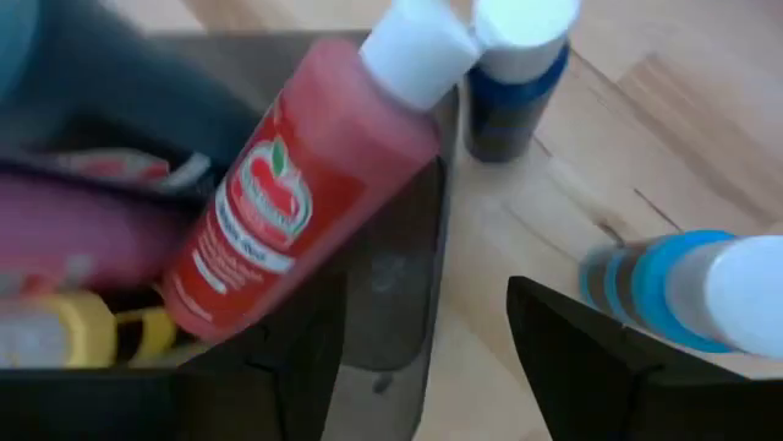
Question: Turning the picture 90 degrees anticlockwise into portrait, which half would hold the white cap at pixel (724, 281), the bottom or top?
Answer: top

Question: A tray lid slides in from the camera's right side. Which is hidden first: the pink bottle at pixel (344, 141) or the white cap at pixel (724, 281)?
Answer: the white cap

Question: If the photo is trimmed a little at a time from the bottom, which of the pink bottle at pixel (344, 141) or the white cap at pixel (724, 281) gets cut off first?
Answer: the white cap

